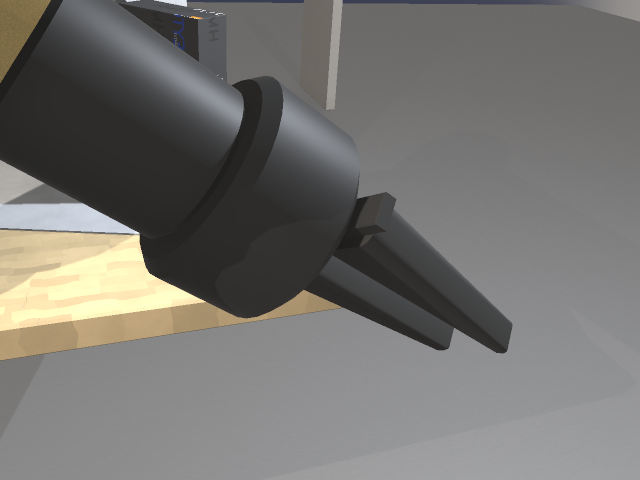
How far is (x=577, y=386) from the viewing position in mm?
1325

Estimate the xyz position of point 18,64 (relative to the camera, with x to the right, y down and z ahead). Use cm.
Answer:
(-8.1, -4.7, 17.2)

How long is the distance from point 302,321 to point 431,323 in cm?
115.5

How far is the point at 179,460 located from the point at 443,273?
0.958 metres

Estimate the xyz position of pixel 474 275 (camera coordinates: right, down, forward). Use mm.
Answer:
(404, 93, 1684)

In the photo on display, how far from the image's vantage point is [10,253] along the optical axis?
514 millimetres

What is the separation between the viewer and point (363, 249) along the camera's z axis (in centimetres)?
22.6

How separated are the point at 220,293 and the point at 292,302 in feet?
0.932

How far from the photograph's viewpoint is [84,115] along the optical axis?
0.597ft

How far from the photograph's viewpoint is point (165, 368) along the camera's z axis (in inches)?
50.99

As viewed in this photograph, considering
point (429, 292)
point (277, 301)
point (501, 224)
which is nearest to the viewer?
point (277, 301)

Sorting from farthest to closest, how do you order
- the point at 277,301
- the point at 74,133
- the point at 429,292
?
the point at 429,292, the point at 277,301, the point at 74,133

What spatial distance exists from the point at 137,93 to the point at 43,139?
0.029 m

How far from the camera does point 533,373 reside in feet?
4.438

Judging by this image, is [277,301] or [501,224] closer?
[277,301]

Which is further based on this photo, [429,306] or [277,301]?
[429,306]

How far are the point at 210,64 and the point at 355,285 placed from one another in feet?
1.114

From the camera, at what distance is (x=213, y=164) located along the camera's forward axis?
0.202 m

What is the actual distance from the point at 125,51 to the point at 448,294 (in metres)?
0.150

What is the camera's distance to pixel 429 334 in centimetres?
31.8

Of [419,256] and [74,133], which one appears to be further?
[419,256]

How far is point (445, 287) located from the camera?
0.256 metres

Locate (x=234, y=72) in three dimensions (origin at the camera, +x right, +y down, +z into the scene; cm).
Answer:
(-43.4, -85.1, 327.4)
